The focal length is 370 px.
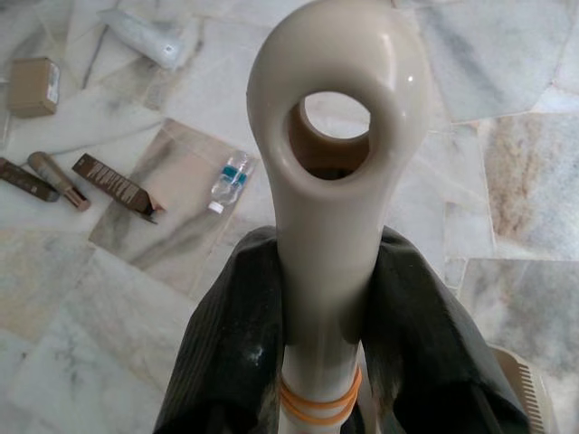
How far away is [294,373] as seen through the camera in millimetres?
91

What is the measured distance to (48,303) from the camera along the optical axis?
2.383 feet

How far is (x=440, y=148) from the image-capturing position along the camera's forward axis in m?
0.76

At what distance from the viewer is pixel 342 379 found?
0.305ft

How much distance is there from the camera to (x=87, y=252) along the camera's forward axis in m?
0.74

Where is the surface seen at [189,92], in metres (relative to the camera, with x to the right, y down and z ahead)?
(-0.232, -0.278, 0.820)

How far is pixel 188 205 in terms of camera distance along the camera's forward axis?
74.9 cm

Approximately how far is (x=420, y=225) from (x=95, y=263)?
0.65m

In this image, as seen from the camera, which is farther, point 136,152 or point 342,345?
point 136,152

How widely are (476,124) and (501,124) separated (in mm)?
53

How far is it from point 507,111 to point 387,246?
855 millimetres

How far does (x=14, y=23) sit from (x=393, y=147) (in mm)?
1177

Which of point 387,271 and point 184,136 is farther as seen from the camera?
point 184,136

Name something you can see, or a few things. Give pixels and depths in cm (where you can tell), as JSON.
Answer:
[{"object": "brown tube", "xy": [56, 178], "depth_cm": 76.0}, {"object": "cream plastic handle", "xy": [330, 136]}, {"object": "brown box", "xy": [113, 181], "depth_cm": 73.4}, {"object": "comb-edged dustpan", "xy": [528, 397]}, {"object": "small blue-capped bottle", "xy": [228, 178], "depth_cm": 72.0}]

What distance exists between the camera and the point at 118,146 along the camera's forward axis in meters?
0.80

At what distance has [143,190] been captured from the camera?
0.72 meters

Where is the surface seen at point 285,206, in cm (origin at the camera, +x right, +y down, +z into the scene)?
(-0.1, -0.2, 6.4)

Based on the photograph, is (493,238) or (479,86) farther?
(479,86)
